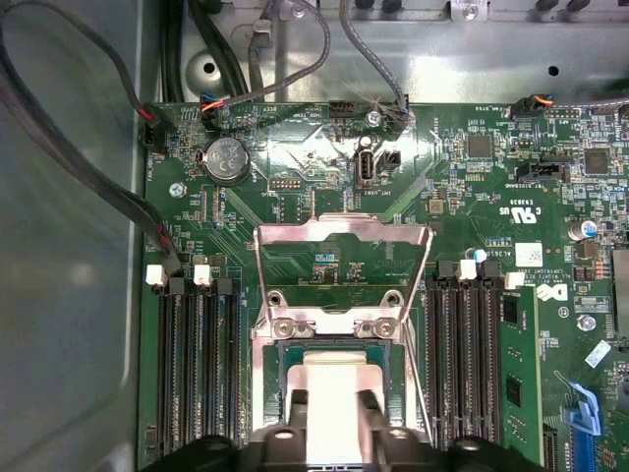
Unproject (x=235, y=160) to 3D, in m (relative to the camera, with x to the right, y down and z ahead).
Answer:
(-0.037, -0.037, 0.181)

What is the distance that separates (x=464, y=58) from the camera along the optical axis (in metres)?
0.209

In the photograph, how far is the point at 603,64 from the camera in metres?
0.209

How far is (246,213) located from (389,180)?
0.071 m

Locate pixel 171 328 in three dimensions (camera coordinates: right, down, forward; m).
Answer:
(-0.066, 0.040, 0.178)

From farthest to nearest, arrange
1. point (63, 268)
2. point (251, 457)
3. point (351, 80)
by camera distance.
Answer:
1. point (351, 80)
2. point (63, 268)
3. point (251, 457)

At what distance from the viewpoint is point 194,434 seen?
17.5cm

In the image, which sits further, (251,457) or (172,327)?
(172,327)

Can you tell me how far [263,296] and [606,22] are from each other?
0.235 meters

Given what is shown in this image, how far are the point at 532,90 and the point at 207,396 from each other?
0.747ft

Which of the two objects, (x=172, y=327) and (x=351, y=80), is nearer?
(x=172, y=327)

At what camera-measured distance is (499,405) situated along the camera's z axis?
6.94 inches

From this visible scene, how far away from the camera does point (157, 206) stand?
186 millimetres

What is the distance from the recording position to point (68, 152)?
0.345 ft

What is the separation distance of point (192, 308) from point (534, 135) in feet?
0.608

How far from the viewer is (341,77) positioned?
20.7 centimetres

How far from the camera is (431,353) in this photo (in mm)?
179

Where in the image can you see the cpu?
[334, 369]
